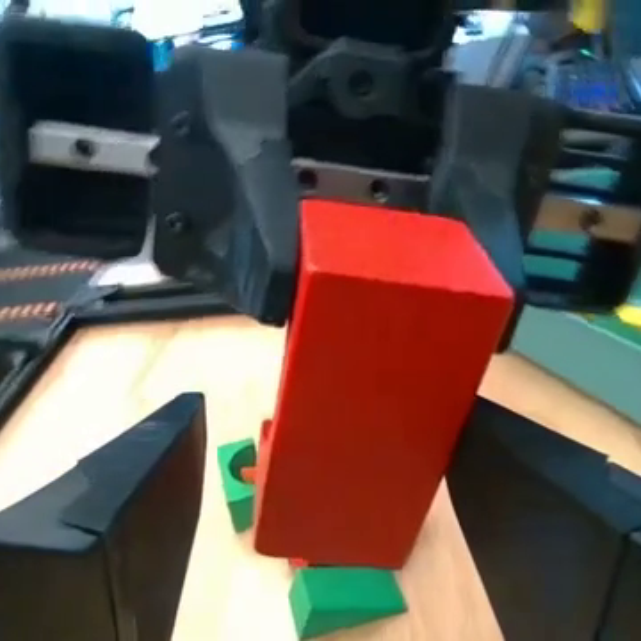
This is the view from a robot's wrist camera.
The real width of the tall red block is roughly 30 millimetres.
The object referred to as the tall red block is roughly 67 millimetres long.
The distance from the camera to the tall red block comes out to 82 millimetres.
